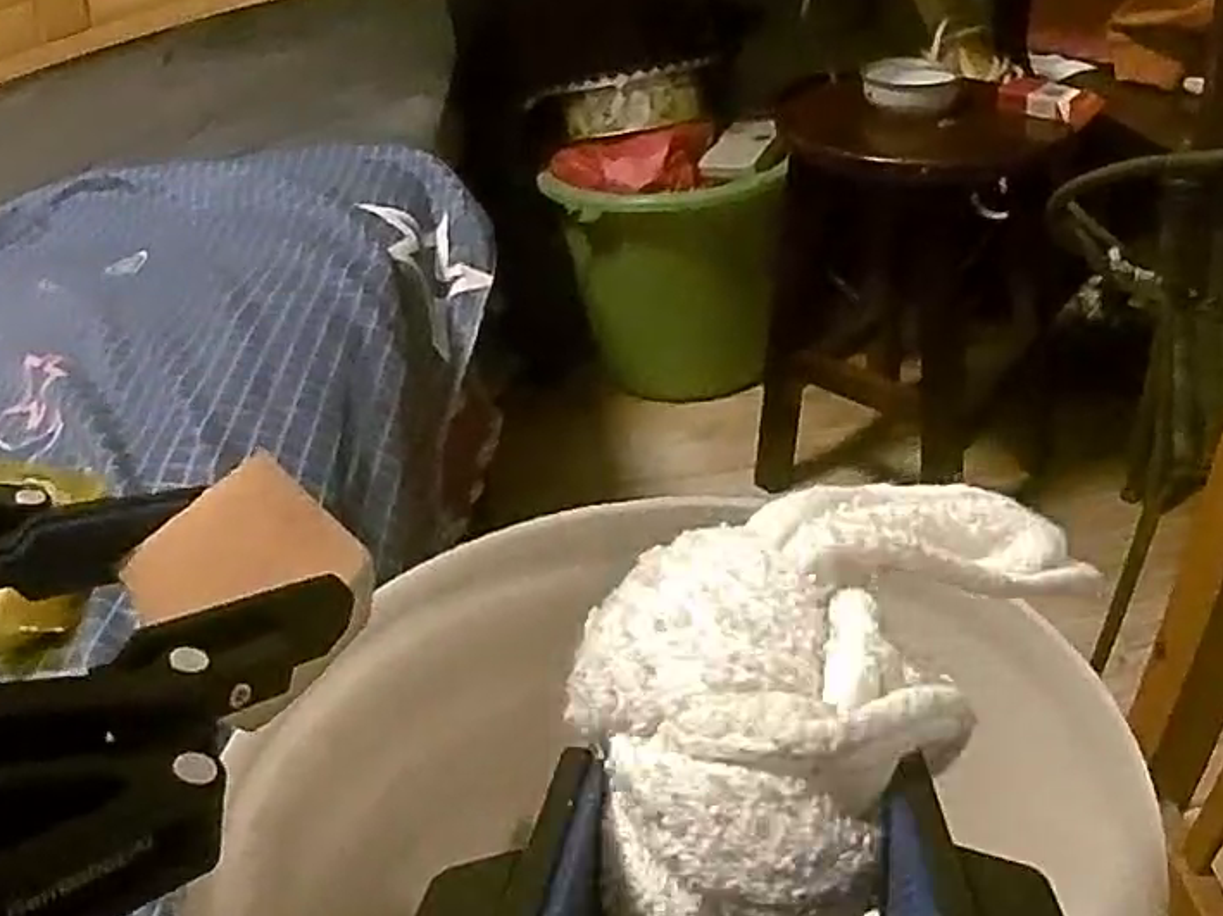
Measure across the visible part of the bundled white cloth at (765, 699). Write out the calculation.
Real span ≈ 4.0 cm
Edge pixels: (611, 596), (887, 782)
Span in pixels = √((887 − 611)² + (782 − 596)²) = 333 px
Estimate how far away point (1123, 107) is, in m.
1.075
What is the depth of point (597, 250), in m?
1.289
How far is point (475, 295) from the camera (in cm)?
76.4
